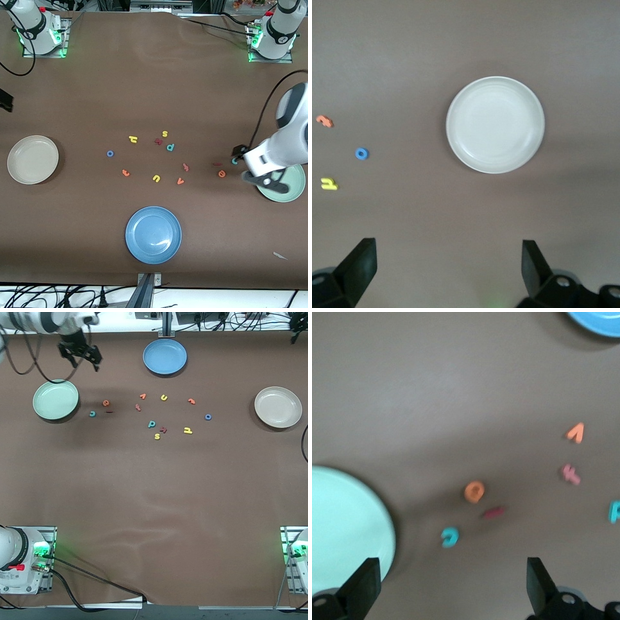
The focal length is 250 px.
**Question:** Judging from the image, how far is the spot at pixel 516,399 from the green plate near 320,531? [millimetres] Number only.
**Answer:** 316

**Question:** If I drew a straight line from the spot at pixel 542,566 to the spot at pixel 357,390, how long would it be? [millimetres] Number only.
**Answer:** 292

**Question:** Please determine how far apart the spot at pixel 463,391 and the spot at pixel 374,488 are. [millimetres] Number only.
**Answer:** 174

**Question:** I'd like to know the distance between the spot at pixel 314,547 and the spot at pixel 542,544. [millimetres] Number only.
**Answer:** 323

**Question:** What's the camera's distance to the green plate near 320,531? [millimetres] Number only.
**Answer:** 331

